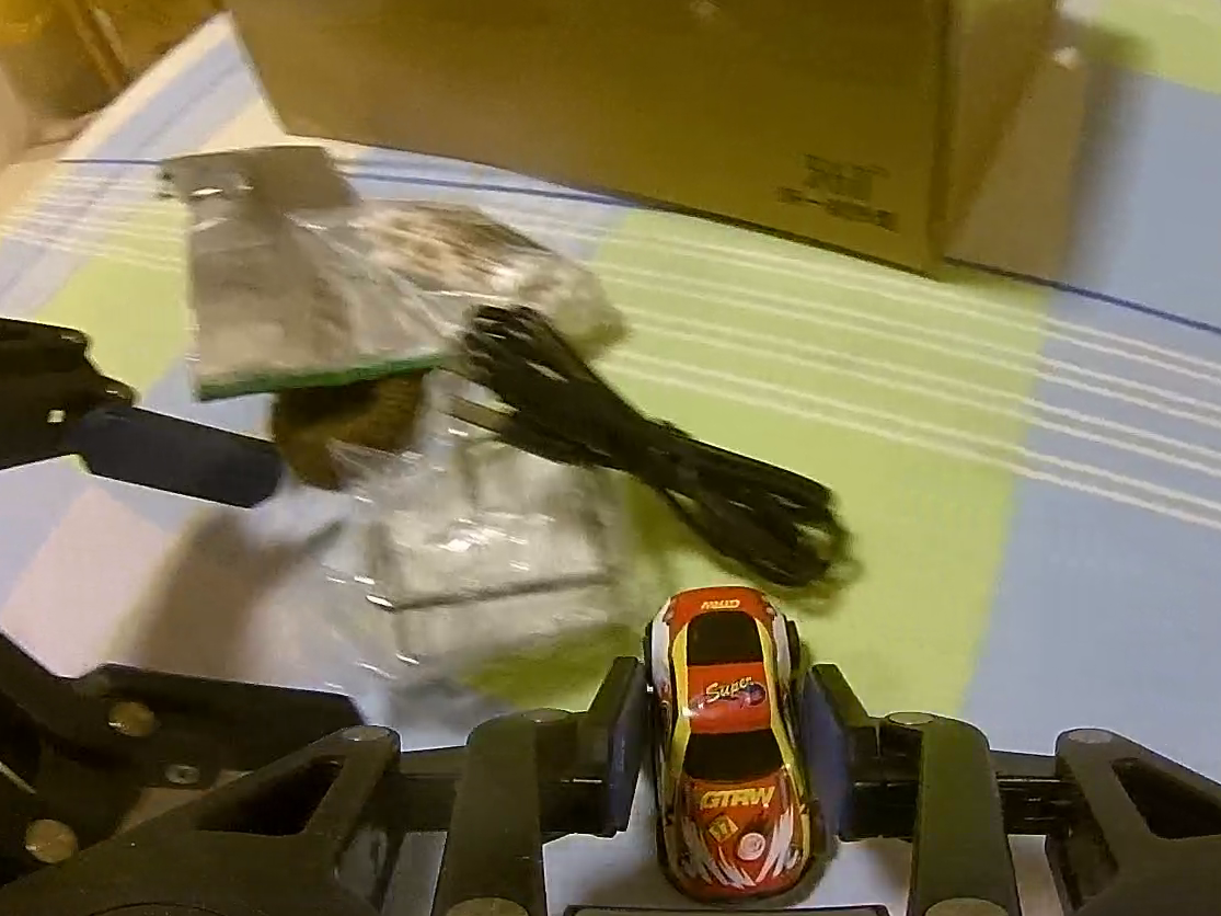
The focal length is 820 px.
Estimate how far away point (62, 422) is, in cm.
14.0
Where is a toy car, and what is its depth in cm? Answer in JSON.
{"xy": [736, 813], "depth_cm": 12.3}
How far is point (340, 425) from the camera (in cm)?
21.1
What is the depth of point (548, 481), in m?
0.177
